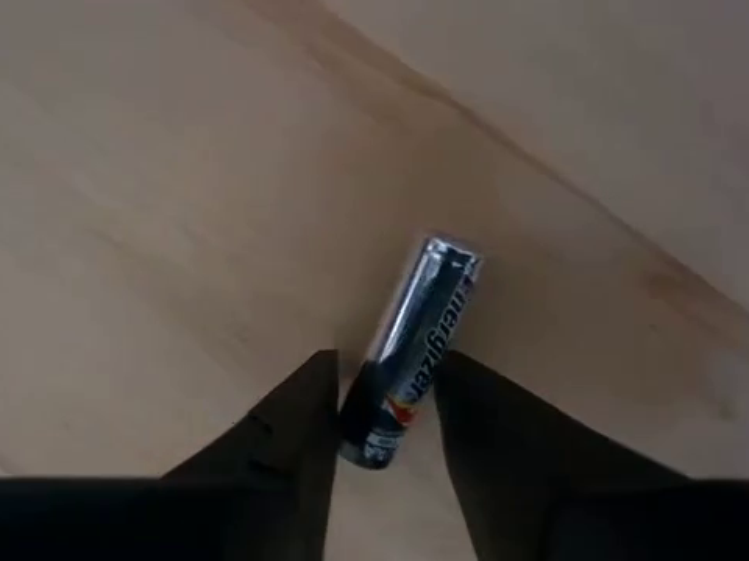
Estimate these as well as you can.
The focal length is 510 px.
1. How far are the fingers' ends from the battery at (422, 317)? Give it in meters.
Approximately 0.024 m.
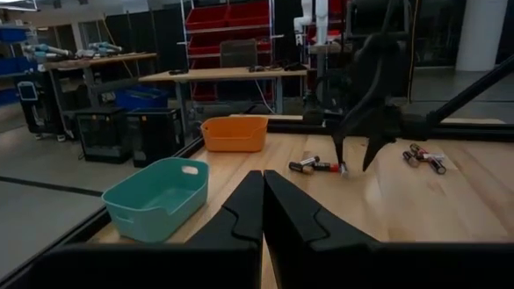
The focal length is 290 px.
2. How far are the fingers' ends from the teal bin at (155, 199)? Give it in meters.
Approximately 0.400 m.
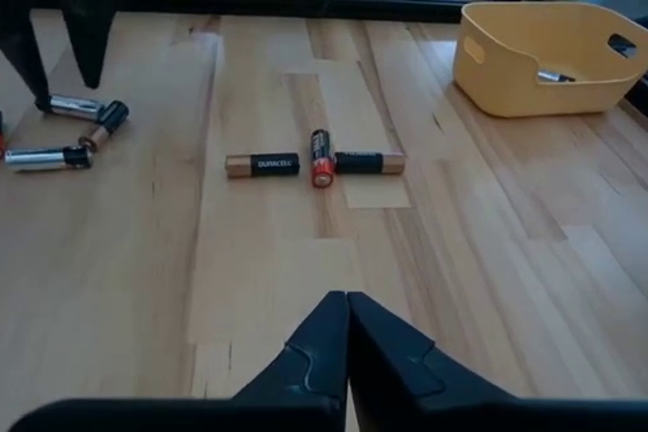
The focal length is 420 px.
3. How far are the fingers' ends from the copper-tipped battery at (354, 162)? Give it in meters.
Approximately 0.193 m.
